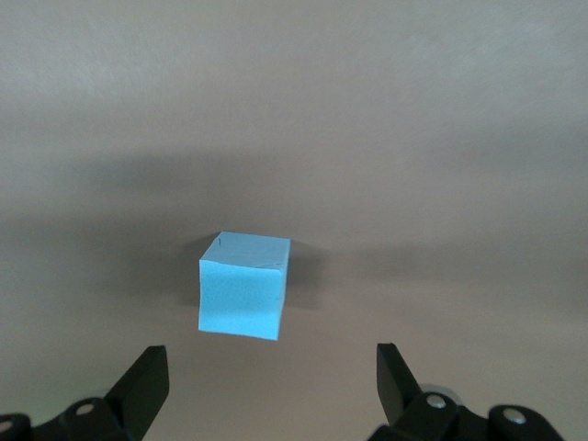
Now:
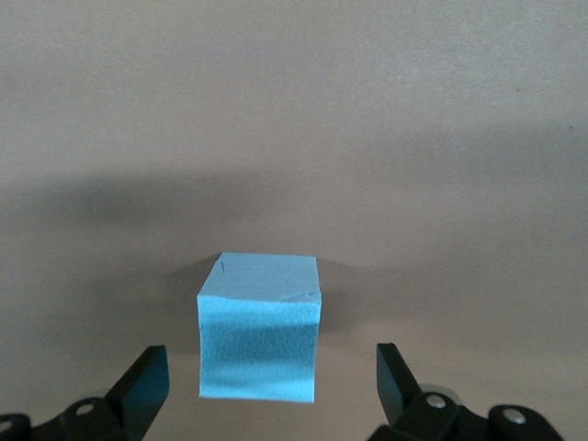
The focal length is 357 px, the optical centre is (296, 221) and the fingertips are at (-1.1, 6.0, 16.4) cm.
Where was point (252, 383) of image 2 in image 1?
[235, 323]
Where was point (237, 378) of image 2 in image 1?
[225, 319]
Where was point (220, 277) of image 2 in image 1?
[217, 248]
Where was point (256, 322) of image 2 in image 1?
[238, 281]
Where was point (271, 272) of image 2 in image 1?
[254, 247]
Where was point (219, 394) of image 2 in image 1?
[211, 329]
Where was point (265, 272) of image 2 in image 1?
[250, 247]
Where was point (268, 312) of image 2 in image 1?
[246, 275]
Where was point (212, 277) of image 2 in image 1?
[211, 248]
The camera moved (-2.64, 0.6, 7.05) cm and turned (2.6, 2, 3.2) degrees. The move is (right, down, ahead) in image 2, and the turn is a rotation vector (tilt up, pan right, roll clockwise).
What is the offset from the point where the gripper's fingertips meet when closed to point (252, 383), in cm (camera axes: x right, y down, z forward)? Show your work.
Match in image 1: (235, 323)
Lens distortion: small
With the camera's turn undone = (235, 323) rotated by (-2.6, -2, -3.2) degrees = (228, 345)
Parallax in y = 345 - 383 = -38 px
Pixels from centre = 345 - 221 = 124 px
Depth = (focal length · move down - pixels from centre · move ahead) / parallax = (357 · 0.6 - 124 · 7.05) / (-38) = (214.2 - 874.2) / (-38) = -660 / (-38) = 17.4 cm
Right of the camera = (x - centre x) · depth / focal length = (252 - 296) · 17.4 / 357 = -2.1 cm
Down from the camera = (y - centre y) · depth / focal length = (383 - 221) · 17.4 / 357 = 7.9 cm
From the fingertips = (right, down, depth) - fingertips = (-2.1, 7.9, 17.4) - (-1.1, 6.0, 16.4) = (-1.0, 1.9, 1.0) cm
Between the fingers? no
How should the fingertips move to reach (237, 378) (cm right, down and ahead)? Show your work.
Match in image 1: (225, 319)
Lens distortion: small
With the camera's turn undone = (225, 319) rotated by (-2.6, -2, -3.2) degrees = (217, 342)
Parallax in y = 342 - 378 = -36 px
Pixels from centre = 342 - 221 = 121 px
Depth = (focal length · move down - pixels from centre · move ahead) / parallax = (357 · 0.6 - 121 · 7.05) / (-36) = (214.2 - 853.05) / (-36) = -638.85 / (-36) = 17.7 cm
Right of the camera = (x - centre x) · depth / focal length = (237 - 296) · 17.7 / 357 = -2.9 cm
Down from the camera = (y - centre y) · depth / focal length = (378 - 221) · 17.7 / 357 = 7.8 cm
From the fingertips = (right, down, depth) - fingertips = (-2.9, 7.8, 17.7) - (-1.1, 6.0, 16.4) = (-1.8, 1.8, 1.3) cm
Between the fingers? no
